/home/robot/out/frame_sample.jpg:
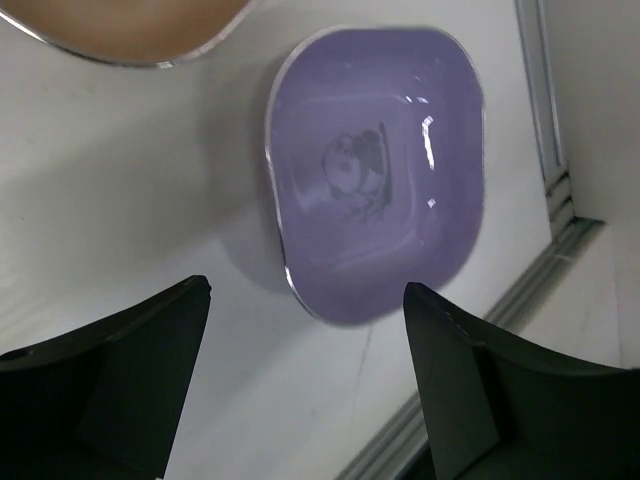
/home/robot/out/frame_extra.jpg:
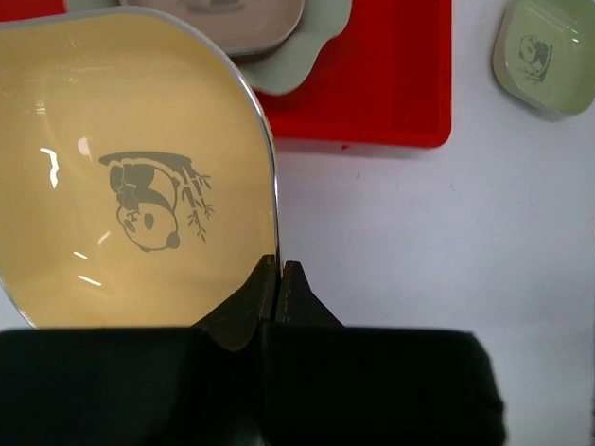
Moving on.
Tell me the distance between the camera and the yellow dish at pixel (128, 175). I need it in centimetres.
17.4
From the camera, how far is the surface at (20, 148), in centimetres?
16.9
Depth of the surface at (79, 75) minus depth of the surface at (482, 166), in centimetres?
-26.7
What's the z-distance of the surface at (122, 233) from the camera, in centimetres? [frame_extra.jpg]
18.3
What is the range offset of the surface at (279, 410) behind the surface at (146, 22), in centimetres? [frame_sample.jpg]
7.8
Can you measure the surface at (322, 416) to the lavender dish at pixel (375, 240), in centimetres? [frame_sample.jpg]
11.7
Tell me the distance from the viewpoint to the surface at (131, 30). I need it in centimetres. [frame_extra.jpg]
14.1
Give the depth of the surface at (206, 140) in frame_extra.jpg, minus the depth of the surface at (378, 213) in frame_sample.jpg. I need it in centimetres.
-8.2
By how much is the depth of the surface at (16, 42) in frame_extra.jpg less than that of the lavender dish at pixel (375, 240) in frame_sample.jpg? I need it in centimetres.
10.0
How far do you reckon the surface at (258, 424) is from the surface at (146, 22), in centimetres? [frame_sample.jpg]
20.4
